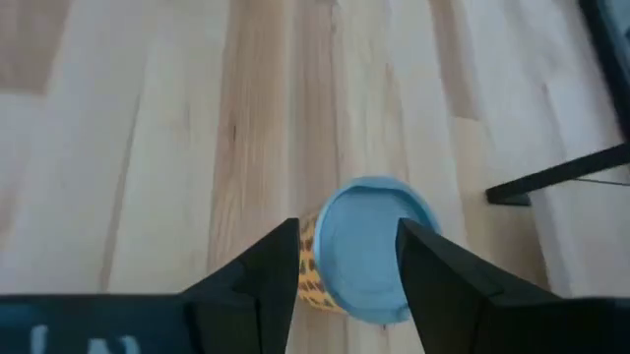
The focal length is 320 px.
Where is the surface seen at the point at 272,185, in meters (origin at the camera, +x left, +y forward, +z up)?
(0.027, 0.192, -0.004)

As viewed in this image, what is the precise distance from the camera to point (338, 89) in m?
0.230

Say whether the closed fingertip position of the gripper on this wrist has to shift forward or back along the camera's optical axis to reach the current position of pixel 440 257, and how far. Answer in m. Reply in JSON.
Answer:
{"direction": "back", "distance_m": 0.033}

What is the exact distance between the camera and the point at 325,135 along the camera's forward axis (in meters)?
0.215

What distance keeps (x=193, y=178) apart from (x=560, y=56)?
39.1 cm

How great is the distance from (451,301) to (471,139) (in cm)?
21.7

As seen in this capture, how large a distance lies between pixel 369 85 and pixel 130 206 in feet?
0.583

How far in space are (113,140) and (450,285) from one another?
17.7 cm

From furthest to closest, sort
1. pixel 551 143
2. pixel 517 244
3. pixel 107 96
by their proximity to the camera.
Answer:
pixel 551 143 → pixel 517 244 → pixel 107 96

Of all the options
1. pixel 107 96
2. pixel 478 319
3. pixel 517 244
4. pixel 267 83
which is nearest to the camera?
pixel 478 319

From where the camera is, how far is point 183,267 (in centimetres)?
16.3

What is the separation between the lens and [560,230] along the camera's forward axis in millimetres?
197

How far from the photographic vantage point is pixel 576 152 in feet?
0.972

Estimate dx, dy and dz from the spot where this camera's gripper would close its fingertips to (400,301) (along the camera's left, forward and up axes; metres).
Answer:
(-0.021, 0.011, -0.027)

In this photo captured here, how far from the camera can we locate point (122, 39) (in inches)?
7.49

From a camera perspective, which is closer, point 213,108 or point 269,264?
point 269,264

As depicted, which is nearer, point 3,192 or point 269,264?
point 269,264

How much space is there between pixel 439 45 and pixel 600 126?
0.197m

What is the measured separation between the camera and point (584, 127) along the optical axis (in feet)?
1.028

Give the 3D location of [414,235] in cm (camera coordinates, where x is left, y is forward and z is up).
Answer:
(-2.8, 9.1, -1.6)

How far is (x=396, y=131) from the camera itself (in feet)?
0.772

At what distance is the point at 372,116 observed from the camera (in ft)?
0.764

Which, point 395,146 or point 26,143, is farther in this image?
point 395,146

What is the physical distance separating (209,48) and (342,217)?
152 millimetres

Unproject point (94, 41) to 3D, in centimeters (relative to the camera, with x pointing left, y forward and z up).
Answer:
(13.0, 18.5, 8.0)

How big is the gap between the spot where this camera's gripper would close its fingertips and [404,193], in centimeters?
3.7

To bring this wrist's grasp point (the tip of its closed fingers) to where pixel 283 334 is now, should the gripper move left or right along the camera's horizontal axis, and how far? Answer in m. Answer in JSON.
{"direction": "left", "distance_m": 0.019}
